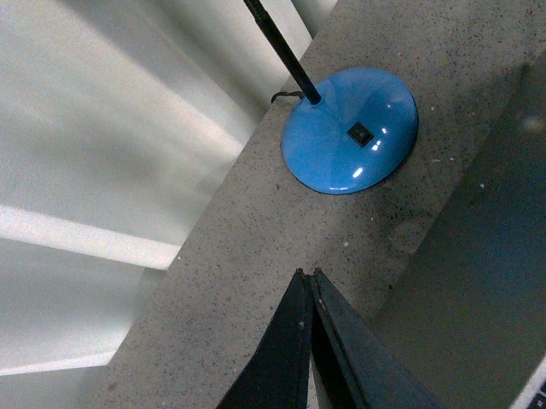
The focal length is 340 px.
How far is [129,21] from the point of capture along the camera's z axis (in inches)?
10.84

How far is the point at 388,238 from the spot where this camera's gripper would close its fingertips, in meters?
0.218

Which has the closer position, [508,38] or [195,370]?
[508,38]

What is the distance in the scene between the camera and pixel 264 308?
0.337 m

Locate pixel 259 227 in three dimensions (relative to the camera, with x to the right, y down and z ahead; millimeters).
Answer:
(-14, 19, 371)

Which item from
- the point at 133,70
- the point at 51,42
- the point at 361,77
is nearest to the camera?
the point at 51,42

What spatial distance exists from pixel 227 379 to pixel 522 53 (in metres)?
0.401

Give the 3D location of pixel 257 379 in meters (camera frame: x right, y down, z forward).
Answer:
(-0.003, 0.030, 0.061)

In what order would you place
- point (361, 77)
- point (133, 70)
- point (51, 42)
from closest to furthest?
point (51, 42) < point (133, 70) < point (361, 77)

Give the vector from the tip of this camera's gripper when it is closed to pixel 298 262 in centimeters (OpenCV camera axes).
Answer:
(1.6, 3.0, 23.3)

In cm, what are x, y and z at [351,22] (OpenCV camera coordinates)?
(9.3, -22.2, 40.1)

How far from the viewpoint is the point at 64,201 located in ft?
0.971

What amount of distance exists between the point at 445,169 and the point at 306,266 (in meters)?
0.151

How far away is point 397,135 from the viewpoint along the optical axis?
1.013 feet

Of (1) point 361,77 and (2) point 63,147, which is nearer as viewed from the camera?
(2) point 63,147

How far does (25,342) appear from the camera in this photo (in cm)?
32.9

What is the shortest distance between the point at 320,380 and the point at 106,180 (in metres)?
0.311

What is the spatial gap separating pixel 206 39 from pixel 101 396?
1.431 feet

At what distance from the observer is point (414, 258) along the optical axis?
27.9cm

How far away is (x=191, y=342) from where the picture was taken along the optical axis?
36.8 cm

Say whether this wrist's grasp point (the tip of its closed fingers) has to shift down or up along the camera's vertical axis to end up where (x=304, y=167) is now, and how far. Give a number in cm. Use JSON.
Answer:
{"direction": "up", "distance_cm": 6.5}

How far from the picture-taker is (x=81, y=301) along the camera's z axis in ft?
1.203

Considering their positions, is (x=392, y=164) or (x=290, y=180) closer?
(x=392, y=164)

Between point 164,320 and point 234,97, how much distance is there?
10.85 inches

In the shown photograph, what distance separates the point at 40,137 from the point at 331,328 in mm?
304

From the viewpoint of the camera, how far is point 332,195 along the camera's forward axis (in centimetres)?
34.0

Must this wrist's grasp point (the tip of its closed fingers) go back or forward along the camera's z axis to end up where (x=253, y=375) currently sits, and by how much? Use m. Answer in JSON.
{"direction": "back", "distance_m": 0.040}
